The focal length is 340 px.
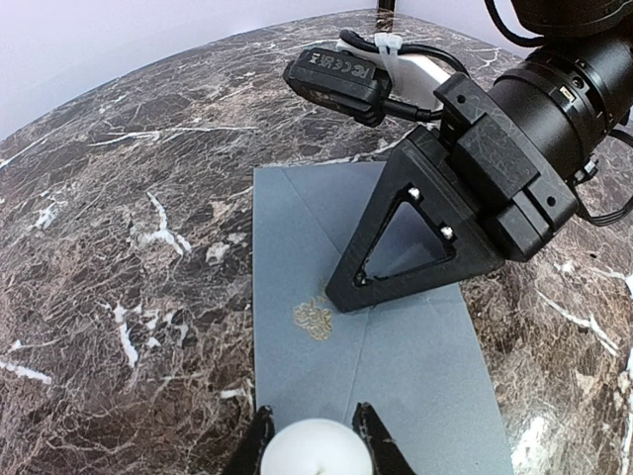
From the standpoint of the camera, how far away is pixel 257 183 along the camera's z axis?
22.8 centimetres

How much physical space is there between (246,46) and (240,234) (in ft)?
1.18

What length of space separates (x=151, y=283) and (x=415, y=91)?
173 millimetres

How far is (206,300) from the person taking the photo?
17.1 cm

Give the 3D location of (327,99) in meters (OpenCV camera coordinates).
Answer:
(0.010, -0.069, 0.159)

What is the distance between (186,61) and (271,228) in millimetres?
339

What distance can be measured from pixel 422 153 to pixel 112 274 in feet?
0.59

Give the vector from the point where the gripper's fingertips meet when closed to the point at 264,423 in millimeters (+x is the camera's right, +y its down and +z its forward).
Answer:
(-15, 0, -4)

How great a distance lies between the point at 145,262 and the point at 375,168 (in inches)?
6.54

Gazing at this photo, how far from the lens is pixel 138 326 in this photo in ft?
0.53

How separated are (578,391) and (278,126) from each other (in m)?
0.29

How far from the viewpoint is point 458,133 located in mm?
116

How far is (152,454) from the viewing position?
119 millimetres

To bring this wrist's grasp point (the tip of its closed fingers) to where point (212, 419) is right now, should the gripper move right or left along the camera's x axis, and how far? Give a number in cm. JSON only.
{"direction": "left", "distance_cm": 4.5}

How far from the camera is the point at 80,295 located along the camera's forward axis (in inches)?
6.72

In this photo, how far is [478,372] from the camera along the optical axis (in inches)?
5.55

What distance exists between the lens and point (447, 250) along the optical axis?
13.4cm

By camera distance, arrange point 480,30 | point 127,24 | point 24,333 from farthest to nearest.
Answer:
point 480,30 → point 127,24 → point 24,333

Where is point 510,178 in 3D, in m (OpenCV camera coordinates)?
(0.065, -0.019, 0.094)

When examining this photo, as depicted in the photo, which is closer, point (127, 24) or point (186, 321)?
point (186, 321)

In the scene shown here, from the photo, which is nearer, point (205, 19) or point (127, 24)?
point (127, 24)

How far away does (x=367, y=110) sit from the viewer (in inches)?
5.83

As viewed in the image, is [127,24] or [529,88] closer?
[529,88]

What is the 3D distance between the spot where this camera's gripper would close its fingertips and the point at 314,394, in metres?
0.05

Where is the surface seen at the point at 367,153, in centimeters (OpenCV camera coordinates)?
(4.5, -6.5, 25.1)

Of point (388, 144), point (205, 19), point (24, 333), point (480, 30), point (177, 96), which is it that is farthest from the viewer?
point (480, 30)

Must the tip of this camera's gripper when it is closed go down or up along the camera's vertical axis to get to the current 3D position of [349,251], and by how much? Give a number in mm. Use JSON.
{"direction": "up", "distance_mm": 48}
